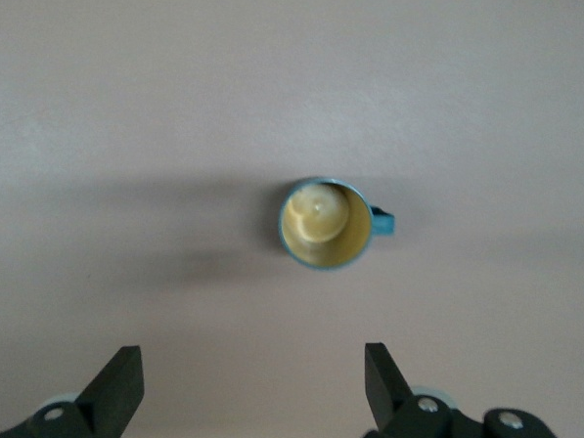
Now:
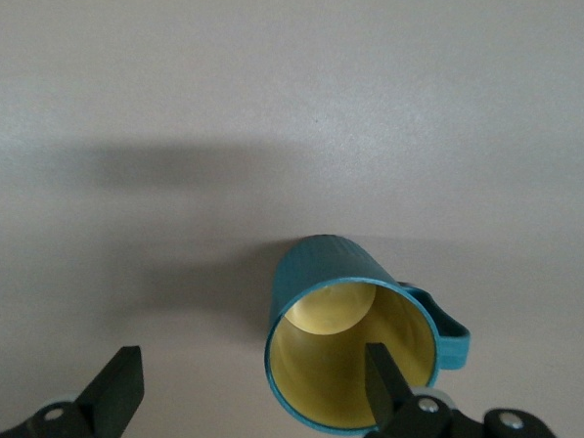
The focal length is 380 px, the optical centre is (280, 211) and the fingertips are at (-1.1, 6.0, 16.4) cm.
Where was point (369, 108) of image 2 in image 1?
[337, 95]
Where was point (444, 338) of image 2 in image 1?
[376, 216]
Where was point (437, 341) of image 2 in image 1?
[372, 220]
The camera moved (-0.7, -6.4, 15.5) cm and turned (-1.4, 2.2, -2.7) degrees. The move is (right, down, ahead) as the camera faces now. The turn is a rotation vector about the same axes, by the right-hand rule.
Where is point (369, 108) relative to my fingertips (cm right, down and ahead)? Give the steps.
In image 1: (337, 95)
Lens distortion: small
Corrected for the turn = (337, 95) rotated by (1.4, -2.2, 2.7) degrees = (328, 88)
Disparity in x = 328 - 369 = -41 px
Pixels from centre = 328 - 280 = 48 px
Depth = (focal length · move right - pixels from centre · move ahead) / disparity = (380 · (-0.7) - 48 · 15.5) / (-41) = (-266 - 744) / (-41) = -1010 / (-41) = 24.6 cm
Right of the camera = (x - centre x) · depth / focal length = (369 - 280) · 24.6 / 380 = 5.8 cm
Down from the camera = (y - centre y) · depth / focal length = (108 - 211) · 24.6 / 380 = -6.7 cm
Offset = (right, down, depth) - fingertips = (5.8, -6.7, 24.6) - (-1.1, 6.0, 16.4) = (6.9, -12.7, 8.2) cm
Between the fingers? no
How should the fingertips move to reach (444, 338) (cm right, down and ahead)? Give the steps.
In image 1: (376, 216)
Lens distortion: small
Corrected for the turn = (376, 216) rotated by (1.4, -2.2, 2.7) degrees = (360, 211)
Disparity in y = 211 - 338 = -127 px
Pixels from centre = 211 - 211 = 0 px
Depth = (focal length · move down - pixels from centre · move ahead) / disparity = (380 · (-6.4) - 0 · 15.5) / (-127) = (-2432 - 0) / (-127) = -2432 / (-127) = 19.1 cm
Right of the camera = (x - centre x) · depth / focal length = (444 - 280) · 19.1 / 380 = 8.2 cm
Down from the camera = (y - centre y) · depth / focal length = (338 - 211) · 19.1 / 380 = 6.4 cm
Offset = (right, down, depth) - fingertips = (8.2, 6.4, 19.1) - (-1.1, 6.0, 16.4) = (9.3, 0.4, 2.7) cm
Between the fingers? no
